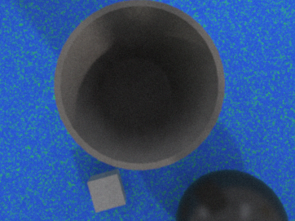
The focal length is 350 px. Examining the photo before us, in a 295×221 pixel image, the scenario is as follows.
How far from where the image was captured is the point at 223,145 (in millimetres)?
257

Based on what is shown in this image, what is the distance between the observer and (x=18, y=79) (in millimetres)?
251

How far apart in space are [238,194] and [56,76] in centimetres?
11.8

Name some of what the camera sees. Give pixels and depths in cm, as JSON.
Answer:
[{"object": "block", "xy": [107, 190], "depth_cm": 23.4}, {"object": "ball", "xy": [228, 220], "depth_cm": 19.4}, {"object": "cup", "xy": [139, 85], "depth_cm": 25.0}]

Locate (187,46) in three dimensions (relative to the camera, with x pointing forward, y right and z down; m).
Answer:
(0.185, 0.020, -0.033)

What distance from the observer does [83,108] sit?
0.633 feet

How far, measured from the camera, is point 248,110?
0.847 ft

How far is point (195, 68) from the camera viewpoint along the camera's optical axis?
19.0cm

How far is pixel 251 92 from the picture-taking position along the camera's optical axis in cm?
25.8

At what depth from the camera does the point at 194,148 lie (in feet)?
0.54

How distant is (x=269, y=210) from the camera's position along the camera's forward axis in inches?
7.86

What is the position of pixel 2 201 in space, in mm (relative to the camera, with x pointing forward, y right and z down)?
(251, -105, 66)
